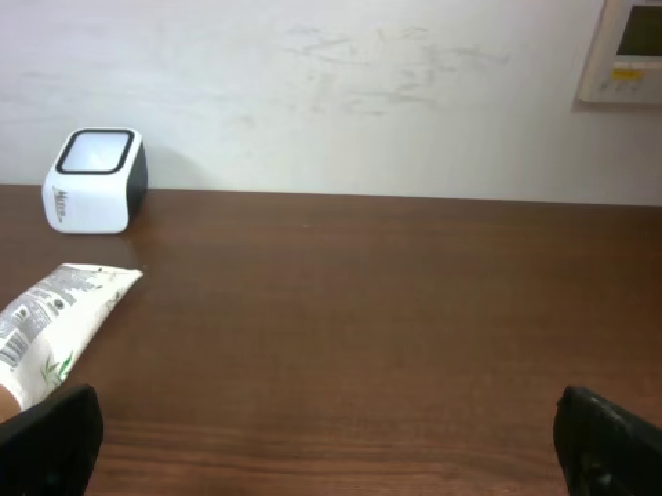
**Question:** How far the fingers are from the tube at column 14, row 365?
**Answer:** From the end effector fingertips to the tube at column 14, row 365 it is 0.245 m.

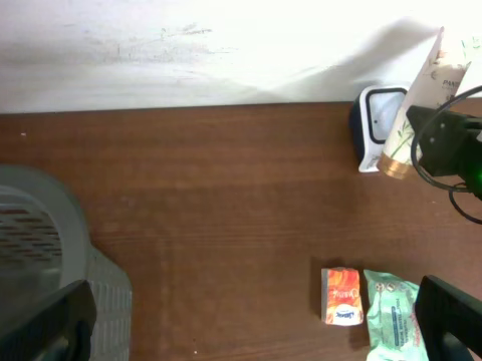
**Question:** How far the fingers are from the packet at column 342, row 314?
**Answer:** From the end effector fingertips to the packet at column 342, row 314 it is 0.409 m.

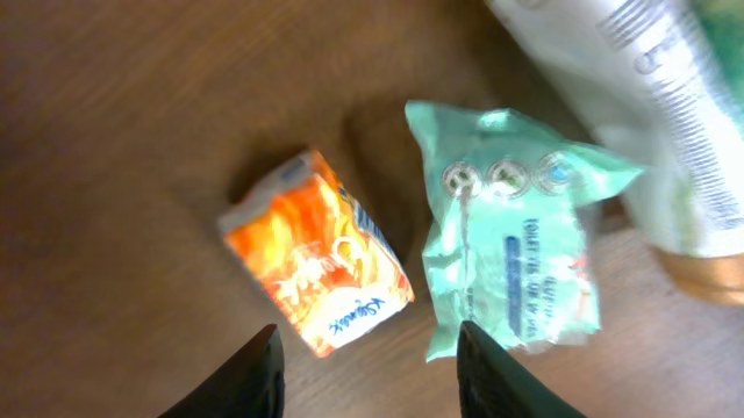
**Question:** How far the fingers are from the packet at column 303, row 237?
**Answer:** From the end effector fingertips to the packet at column 303, row 237 it is 0.057 m.

